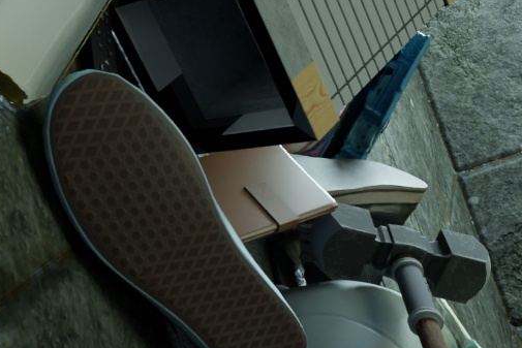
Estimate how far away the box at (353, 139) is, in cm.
96.3
